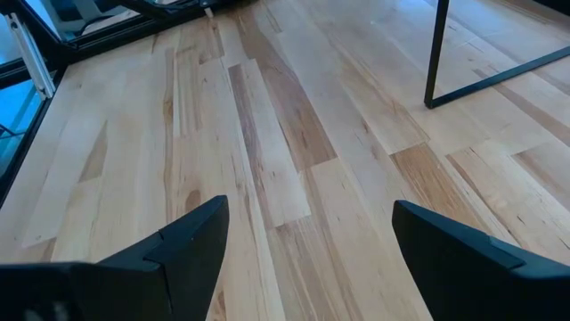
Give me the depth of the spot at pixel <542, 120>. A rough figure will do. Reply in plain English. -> About 0.26 m.
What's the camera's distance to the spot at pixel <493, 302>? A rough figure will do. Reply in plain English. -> I'd estimate 0.06 m.
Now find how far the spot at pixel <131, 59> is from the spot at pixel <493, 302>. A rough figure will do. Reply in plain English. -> Around 0.62 m.
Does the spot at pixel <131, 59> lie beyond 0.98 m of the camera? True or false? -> False.
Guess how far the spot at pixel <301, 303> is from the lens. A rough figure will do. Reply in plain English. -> Roughly 0.21 m from the viewpoint.
